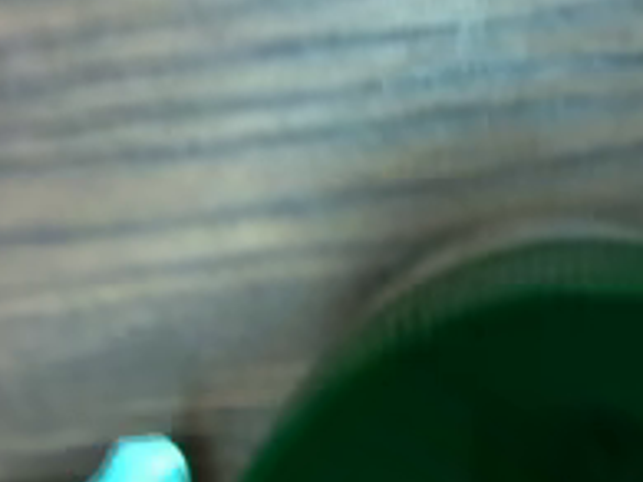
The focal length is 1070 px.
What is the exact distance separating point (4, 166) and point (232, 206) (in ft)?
0.107

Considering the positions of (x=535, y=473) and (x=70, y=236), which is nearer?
(x=535, y=473)

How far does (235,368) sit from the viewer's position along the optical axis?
0.167m

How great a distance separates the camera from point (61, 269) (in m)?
0.170

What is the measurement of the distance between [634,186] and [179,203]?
6.7cm

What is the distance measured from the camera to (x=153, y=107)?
6.55 inches

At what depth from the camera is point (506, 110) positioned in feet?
0.517

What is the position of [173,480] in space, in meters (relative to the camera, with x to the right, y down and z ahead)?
(-0.019, 0.032, 0.149)

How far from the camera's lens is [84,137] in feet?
0.552

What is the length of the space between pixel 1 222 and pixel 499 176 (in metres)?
0.072

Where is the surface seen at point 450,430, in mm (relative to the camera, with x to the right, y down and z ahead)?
(10, 14, 80)

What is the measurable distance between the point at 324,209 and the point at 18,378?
5.2 centimetres

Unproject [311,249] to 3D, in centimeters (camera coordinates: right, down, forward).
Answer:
(-0.1, 0.1, 16.4)

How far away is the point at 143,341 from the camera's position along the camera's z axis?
169 mm

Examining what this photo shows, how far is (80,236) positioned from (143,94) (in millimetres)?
23

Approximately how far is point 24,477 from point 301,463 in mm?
101

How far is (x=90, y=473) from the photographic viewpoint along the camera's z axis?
172mm

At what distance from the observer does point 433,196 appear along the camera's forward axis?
16.0cm

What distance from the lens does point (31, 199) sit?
0.170m
